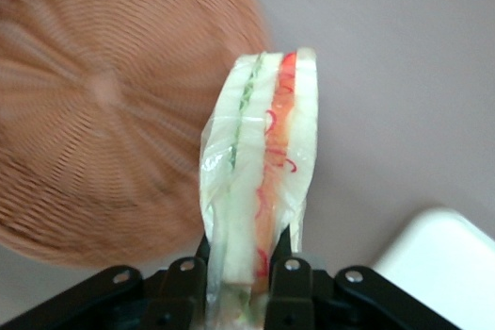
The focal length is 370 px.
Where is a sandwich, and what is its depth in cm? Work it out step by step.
Position in the image: (262, 161)
Endpoints: (199, 194), (307, 194)
Span in the image = 307 − 199 = 108 px
Real span ≈ 4.1 cm
Depth = focal length × real span / span in the image = 370 × 4.1 / 108 = 14.0 cm
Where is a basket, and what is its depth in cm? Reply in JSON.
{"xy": [87, 86], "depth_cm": 32.1}
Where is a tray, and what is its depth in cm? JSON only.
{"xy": [464, 265], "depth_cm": 34.4}
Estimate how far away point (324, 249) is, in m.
0.346
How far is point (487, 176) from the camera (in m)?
0.335
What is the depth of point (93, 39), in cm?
31.6
